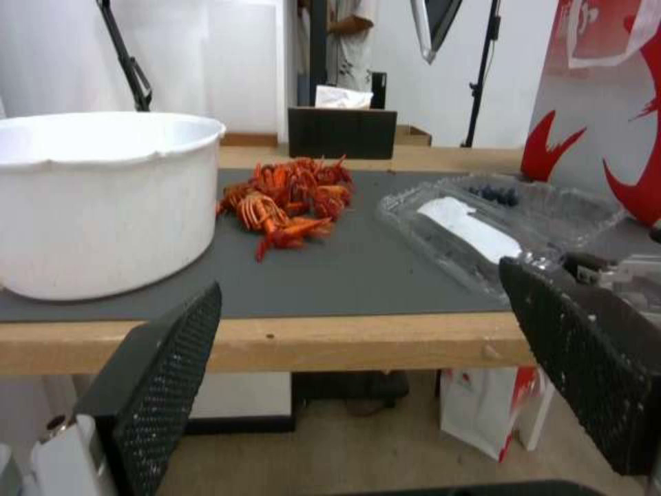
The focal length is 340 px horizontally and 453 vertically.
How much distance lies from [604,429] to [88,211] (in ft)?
0.963

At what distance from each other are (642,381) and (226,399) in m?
1.171

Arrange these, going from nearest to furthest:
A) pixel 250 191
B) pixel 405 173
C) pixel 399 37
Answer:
pixel 250 191, pixel 405 173, pixel 399 37

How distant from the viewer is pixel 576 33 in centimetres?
50.7

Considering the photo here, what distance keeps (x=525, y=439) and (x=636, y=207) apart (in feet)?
2.905

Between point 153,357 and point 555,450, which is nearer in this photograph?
point 153,357

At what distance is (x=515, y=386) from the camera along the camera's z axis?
1004 millimetres

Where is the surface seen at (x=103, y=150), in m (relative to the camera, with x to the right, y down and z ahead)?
(-0.273, -0.096, 0.400)

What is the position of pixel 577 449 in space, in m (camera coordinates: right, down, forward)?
(0.869, 0.506, 1.149)

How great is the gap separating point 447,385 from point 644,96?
85.9 centimetres

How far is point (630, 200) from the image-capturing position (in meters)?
0.469

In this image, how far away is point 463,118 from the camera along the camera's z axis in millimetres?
2700

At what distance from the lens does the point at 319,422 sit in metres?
1.195

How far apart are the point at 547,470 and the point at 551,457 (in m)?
0.055

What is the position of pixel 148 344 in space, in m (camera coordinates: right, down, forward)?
(-0.045, 0.016, 0.082)

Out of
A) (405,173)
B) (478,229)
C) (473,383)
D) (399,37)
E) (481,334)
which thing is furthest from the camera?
(399,37)

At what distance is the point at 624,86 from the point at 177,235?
23.55 inches

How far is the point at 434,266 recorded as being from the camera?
342 millimetres

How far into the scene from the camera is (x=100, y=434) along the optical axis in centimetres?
6.5

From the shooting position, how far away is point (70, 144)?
374 mm

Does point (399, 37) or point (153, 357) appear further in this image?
point (399, 37)

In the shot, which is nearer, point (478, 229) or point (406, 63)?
point (478, 229)

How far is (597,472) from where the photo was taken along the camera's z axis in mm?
1086
